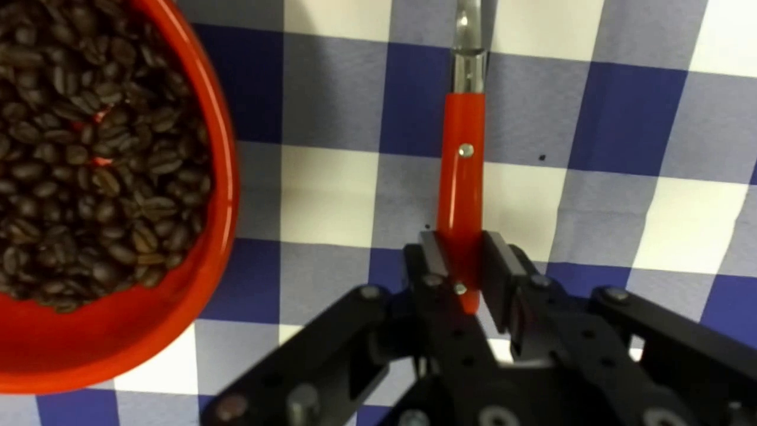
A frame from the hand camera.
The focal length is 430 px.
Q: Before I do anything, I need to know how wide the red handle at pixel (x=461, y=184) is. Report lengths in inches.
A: 0.6 in.
